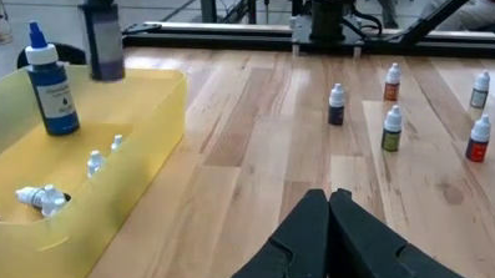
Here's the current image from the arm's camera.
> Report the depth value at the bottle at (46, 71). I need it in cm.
41 centimetres
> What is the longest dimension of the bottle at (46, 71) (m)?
0.12 metres
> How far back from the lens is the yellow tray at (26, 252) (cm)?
24 centimetres
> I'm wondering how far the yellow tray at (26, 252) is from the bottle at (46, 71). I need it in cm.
24 centimetres
